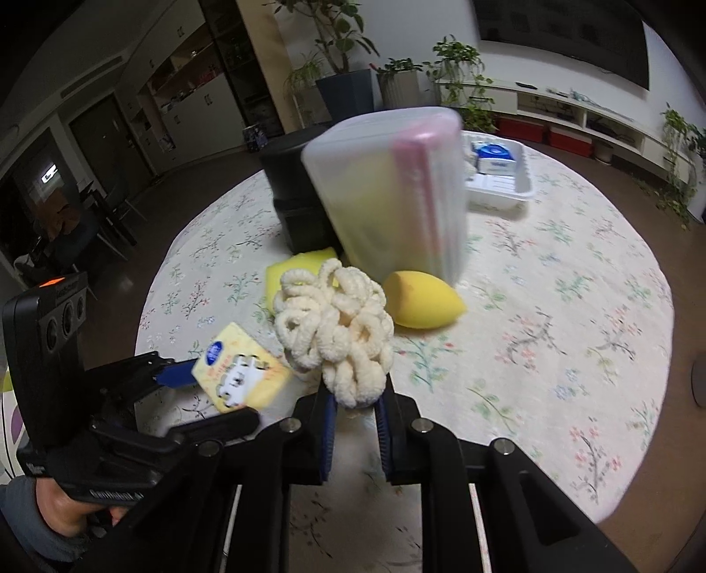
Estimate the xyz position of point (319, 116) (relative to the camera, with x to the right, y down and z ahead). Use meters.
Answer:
(-0.310, -1.710, 1.987)

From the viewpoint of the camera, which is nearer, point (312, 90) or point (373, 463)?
point (373, 463)

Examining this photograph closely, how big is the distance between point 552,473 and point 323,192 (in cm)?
23.8

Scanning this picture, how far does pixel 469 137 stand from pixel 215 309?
42.5 cm

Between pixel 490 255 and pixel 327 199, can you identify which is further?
pixel 490 255

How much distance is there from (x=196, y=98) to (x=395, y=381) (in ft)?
11.332

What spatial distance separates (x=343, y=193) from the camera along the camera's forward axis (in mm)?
168

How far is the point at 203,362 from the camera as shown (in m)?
0.164

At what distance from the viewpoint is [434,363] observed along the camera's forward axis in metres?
0.171

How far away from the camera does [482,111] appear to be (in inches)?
46.71

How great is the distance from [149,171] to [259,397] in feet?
18.042

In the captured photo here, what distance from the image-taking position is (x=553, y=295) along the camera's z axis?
17.6cm

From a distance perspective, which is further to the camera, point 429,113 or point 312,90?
point 312,90

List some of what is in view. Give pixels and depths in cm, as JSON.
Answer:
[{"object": "yellow egg-shaped sponge", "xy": [422, 304], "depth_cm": 16.5}, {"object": "frosted plastic box", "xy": [388, 199], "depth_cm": 15.4}]

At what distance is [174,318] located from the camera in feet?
0.859

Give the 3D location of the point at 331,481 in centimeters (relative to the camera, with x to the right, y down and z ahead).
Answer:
(-1.4, 10.5, 13.8)

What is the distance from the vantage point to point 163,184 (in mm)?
2936

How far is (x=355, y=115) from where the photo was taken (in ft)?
5.296
